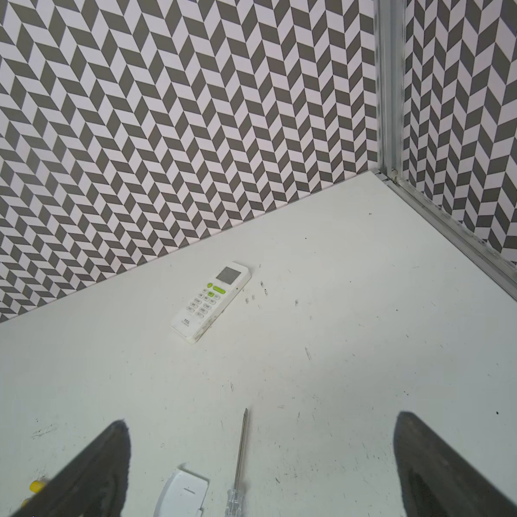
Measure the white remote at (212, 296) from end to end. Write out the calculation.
Actual size ≈ 13.7 cm
Opposite edges: (180, 334), (240, 265)
Size in the image = √((240 - 180)² + (334 - 265)²) = 91 px
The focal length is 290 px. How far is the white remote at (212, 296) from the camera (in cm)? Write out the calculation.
Depth = focal length · actual size / size in the image = 290 · 13.7 / 91 = 43.7 cm
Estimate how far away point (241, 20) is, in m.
0.414
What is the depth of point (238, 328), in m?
0.394
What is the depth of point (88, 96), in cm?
43.9
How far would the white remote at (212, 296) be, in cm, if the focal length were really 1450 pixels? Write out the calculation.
Depth = focal length · actual size / size in the image = 1450 · 13.7 / 91 = 218.3 cm
